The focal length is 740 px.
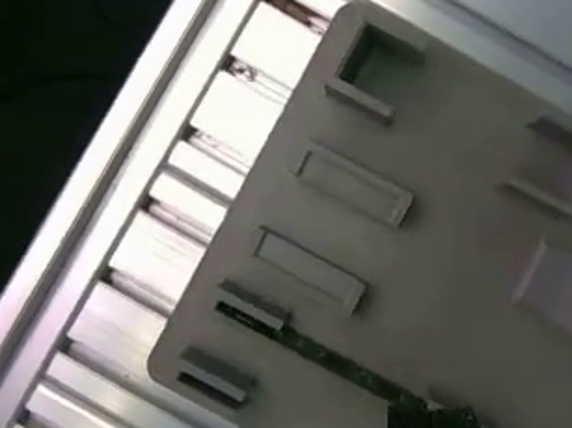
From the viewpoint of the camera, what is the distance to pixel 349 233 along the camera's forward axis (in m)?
0.357

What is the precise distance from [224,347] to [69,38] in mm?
985

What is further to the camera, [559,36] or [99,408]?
[99,408]

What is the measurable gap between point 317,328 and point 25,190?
3.253 feet

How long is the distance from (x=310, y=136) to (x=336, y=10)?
0.212 feet

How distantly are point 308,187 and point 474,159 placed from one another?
0.267ft

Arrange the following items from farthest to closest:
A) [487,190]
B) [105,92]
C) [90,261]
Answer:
[105,92], [90,261], [487,190]

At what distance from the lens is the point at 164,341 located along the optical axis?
1.213ft

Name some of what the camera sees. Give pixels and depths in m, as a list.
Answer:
- grey tray [444,240]: 0.353 m

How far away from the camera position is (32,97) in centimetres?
124.0

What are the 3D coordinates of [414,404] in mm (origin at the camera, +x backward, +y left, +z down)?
(-353, -62, 91)

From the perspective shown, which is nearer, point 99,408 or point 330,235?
point 330,235

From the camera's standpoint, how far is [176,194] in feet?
1.228

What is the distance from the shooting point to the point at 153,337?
1.242 ft

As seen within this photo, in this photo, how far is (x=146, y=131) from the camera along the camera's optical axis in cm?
37.8

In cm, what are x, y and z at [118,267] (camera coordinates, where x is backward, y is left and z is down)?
(-37.9, 8.1, 2.5)

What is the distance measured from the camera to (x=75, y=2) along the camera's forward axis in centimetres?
122.5

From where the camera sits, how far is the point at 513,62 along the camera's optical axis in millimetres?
353
